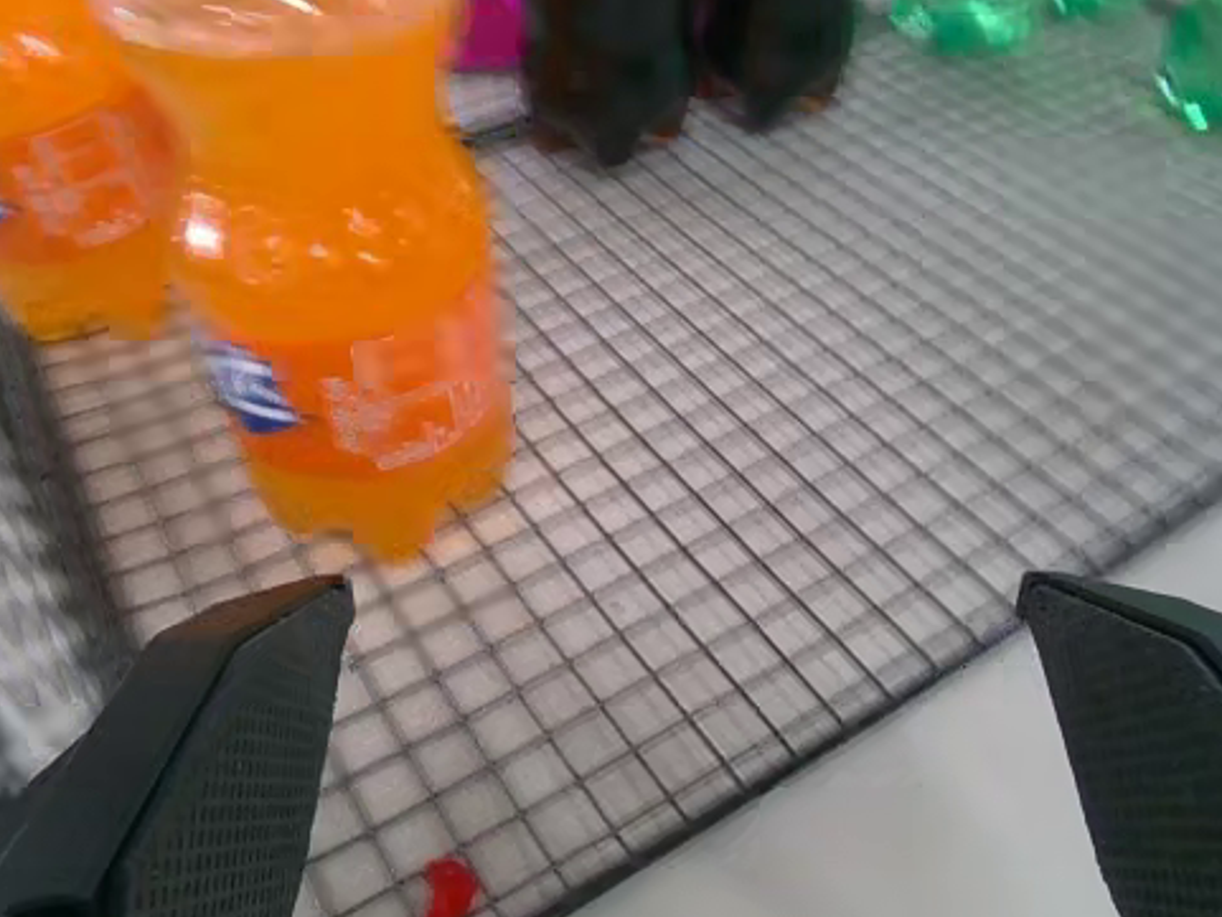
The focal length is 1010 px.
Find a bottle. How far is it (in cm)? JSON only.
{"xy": [288, 46], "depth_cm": 15.1}
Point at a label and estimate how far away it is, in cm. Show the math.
Pixel: (47, 196)
Edge pixels: (30, 134), (59, 258)
Size in pixels = √((59 - 30)² + (258 - 134)²) = 127 px
Actual size ≈ 3.2 cm
Depth = focal length × actual size / size in pixels = 1010 × 3.2 / 127 = 25.4 cm
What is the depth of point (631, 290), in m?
0.303
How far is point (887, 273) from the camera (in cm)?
30.8
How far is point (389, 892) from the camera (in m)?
0.184
